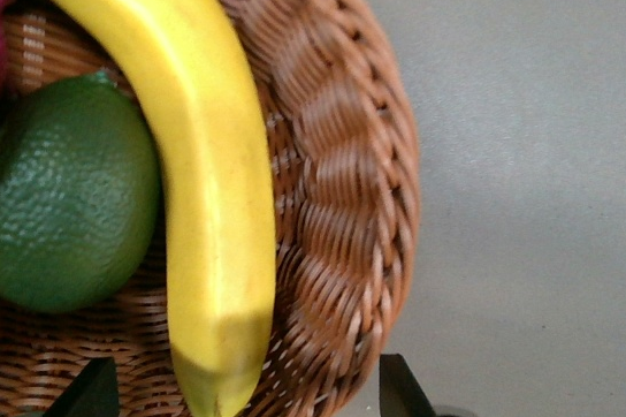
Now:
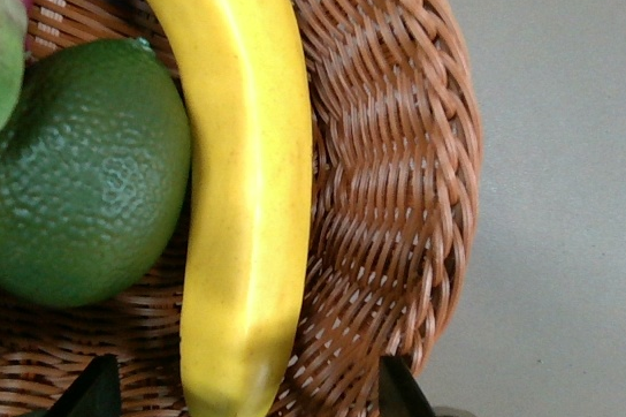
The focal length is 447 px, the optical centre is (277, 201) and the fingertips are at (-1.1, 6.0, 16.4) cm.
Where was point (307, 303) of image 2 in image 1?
[291, 288]
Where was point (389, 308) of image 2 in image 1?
[353, 288]
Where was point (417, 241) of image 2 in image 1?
[370, 224]
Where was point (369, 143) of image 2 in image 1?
[324, 136]
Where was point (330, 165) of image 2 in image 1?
[300, 159]
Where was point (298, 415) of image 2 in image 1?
[281, 393]
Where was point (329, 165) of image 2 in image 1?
[299, 159]
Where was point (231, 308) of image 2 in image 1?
[202, 301]
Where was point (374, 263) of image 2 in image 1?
[339, 247]
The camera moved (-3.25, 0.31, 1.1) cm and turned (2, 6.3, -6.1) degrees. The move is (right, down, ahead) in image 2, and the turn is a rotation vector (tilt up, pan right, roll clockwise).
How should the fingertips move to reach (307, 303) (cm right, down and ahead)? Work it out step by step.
Match in image 1: (291, 288)
Lens distortion: small
With the camera's turn undone = (291, 288) rotated by (-2, -6.3, 6.1) degrees = (231, 303)
Disparity in x = 231 − 307 = -76 px
Pixels from centre = 231 − 277 = -46 px
Depth = (focal length × move right − pixels from centre × move ahead) / disparity = (447 × (-3.25) − (-46) × 1.1) / (-76) = (-1452.75 − (-50.6)) / (-76) = -1402.15 / (-76) = 18.4 cm
Right of the camera = (x − centre x) × depth / focal length = (307 − 277) × 18.4 / 447 = 1.2 cm
Down from the camera = (y − centre y) × depth / focal length = (303 − 201) × 18.4 / 447 = 4.2 cm
Offset = (right, down, depth) − fingertips = (1.2, 4.2, 18.4) − (-1.1, 6.0, 16.4) = (2.3, -1.8, 2.0) cm
If I closed now, would that point be between the fingertips? no
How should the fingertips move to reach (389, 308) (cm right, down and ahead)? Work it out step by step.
Match in image 1: (353, 288)
Lens distortion: small
With the camera's turn undone = (353, 288) rotated by (-2, -6.3, 6.1) degrees = (293, 308)
Disparity in x = 293 − 389 = -96 px
Pixels from centre = 293 − 277 = 16 px
Depth = (focal length × move right − pixels from centre × move ahead) / disparity = (447 × (-3.25) − 16 × 1.1) / (-96) = (-1452.75 − 17.6) / (-96) = -1470.35 / (-96) = 15.3 cm
Right of the camera = (x − centre x) × depth / focal length = (389 − 277) × 15.3 / 447 = 3.8 cm
Down from the camera = (y − centre y) × depth / focal length = (308 − 201) × 15.3 / 447 = 3.7 cm
Offset = (right, down, depth) − fingertips = (3.8, 3.7, 15.3) − (-1.1, 6.0, 16.4) = (4.9, -2.3, -1.1) cm
If I closed now, would that point be between the fingertips? no
